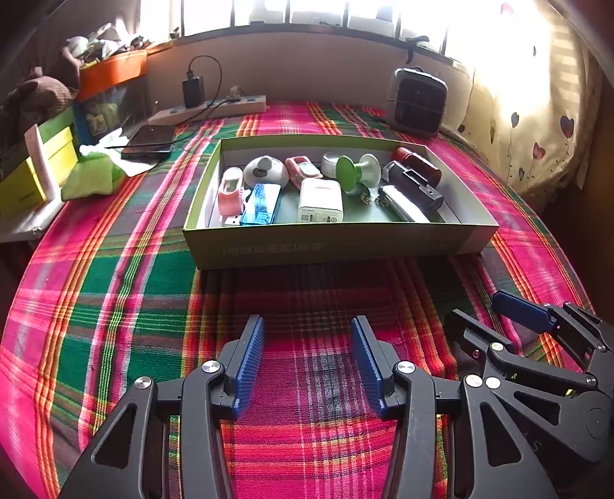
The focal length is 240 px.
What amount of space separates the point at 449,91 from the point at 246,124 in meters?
0.57

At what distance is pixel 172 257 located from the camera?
15.4 centimetres

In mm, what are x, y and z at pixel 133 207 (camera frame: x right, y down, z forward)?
(-178, -55, 192)

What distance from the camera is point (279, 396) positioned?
4.08 inches

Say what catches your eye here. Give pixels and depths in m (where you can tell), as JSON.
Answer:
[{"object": "shallow green cardboard box", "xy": [330, 246], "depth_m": 0.143}, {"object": "green tissue pack", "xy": [92, 177]}, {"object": "red cylinder", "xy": [415, 165], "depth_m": 0.216}, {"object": "blue case", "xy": [261, 204], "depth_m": 0.168}, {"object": "dark small heater", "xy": [418, 102], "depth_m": 0.330}, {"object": "plugged charger", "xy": [193, 93], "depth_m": 0.351}]

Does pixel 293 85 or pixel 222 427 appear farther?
pixel 293 85

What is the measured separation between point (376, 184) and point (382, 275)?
0.320 feet

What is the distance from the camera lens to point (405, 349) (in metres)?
0.12

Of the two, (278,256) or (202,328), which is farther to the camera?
(278,256)

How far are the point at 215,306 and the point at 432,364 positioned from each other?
13.4 cm

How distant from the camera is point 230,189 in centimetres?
17.6

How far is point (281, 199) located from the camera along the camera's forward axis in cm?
19.9

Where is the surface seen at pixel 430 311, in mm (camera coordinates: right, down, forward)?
(82, 33, 139)

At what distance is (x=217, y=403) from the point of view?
0.06 metres

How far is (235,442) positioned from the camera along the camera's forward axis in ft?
0.28

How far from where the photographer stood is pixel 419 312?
138mm

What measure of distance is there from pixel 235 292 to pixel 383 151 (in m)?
0.22

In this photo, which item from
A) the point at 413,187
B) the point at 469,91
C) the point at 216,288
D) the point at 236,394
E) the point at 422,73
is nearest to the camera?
the point at 236,394
